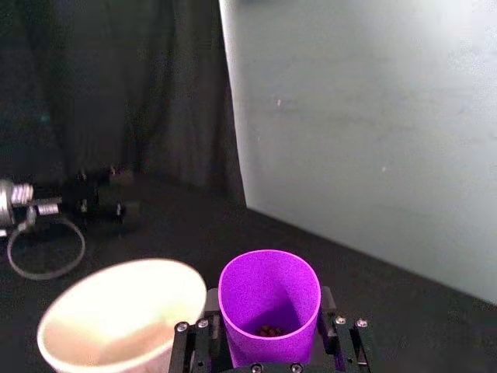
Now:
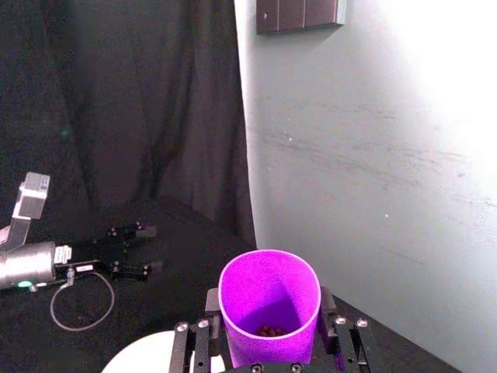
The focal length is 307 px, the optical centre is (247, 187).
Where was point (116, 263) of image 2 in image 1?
[84, 201]
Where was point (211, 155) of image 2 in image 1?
[197, 125]
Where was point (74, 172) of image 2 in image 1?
[48, 140]
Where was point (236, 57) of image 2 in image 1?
[219, 18]
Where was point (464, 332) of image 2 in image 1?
[472, 286]
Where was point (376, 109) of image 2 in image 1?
[367, 54]
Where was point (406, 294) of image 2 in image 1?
[408, 252]
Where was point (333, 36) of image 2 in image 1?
out of view
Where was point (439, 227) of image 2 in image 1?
[440, 173]
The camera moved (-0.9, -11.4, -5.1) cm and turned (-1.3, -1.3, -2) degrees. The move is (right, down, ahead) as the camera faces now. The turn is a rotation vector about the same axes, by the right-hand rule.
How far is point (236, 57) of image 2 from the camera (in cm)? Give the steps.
Same point in image 1: (219, 18)
Lens distortion: small
Without the rotation = (219, 18) rotated by (1.3, 1.3, 2) degrees = (232, 8)
Parallax in y = 8 - 57 = -49 px
Pixels from centre = 8 - 187 = -179 px
Depth = (focal length × move down - pixels from centre × move ahead) / parallax = (307 × (-11.4) - (-179) × (-5.1)) / (-49) = (-3499.8 - 912.9) / (-49) = -4412.7 / (-49) = 90.1 cm
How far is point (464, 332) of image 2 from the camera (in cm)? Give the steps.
Same point in image 1: (472, 286)
Lens distortion: small
Without the rotation = (472, 286) rotated by (1.3, 1.3, 2) degrees = (478, 288)
Parallax in y = 288 - 332 = -44 px
Pixels from centre = 288 - 187 = 101 px
Depth = (focal length × move down - pixels from centre × move ahead) / parallax = (307 × (-11.4) - 101 × (-5.1)) / (-44) = (-3499.8 - (-515.1)) / (-44) = -2984.7 / (-44) = 67.8 cm
